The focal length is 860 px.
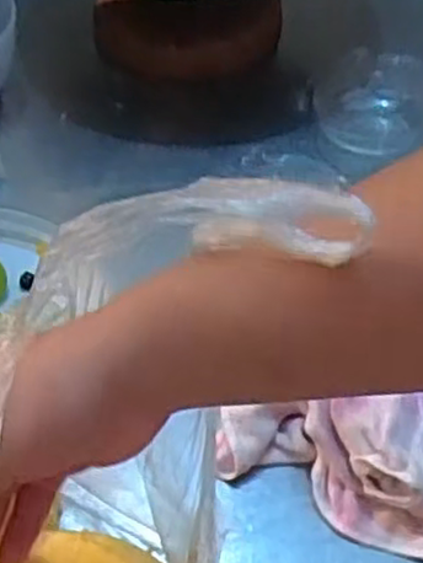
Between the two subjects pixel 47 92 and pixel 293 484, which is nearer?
pixel 293 484

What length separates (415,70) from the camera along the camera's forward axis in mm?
726

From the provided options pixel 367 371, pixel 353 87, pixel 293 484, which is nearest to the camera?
pixel 367 371

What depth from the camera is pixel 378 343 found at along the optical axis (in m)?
0.280

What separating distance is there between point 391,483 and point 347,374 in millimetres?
197

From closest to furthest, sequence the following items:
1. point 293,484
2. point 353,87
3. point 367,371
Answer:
point 367,371 < point 293,484 < point 353,87

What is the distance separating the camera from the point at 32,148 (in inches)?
26.96

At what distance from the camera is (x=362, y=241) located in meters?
0.258

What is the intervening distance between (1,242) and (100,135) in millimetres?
145

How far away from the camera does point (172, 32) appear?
0.755 m

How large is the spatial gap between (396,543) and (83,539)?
6.93 inches

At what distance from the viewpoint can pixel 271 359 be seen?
291 mm

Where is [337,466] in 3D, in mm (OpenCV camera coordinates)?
(71, 105, 484)

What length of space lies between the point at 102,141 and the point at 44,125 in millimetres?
51

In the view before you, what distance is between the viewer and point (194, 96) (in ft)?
2.555

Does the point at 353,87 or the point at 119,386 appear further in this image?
the point at 353,87

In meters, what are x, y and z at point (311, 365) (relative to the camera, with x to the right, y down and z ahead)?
(0.034, 0.029, 0.291)

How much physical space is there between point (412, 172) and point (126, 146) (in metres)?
0.439

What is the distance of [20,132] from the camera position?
69.3cm

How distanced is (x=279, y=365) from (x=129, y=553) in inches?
6.70

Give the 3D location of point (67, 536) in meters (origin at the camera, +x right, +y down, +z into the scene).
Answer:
(-0.073, 0.130, 0.420)

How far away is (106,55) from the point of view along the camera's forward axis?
2.537ft
